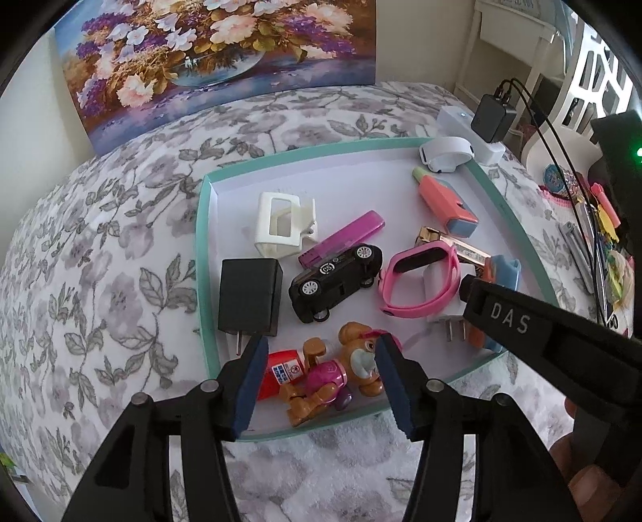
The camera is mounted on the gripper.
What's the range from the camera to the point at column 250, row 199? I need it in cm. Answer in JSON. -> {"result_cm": 23.0}
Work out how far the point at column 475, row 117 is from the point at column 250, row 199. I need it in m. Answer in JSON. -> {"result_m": 0.323}
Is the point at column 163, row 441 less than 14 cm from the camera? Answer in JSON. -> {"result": true}
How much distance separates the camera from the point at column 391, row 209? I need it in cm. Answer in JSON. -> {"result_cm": 22.3}
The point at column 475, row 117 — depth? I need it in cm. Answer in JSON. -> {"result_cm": 24.0}
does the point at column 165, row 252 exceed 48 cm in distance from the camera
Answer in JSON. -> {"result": false}
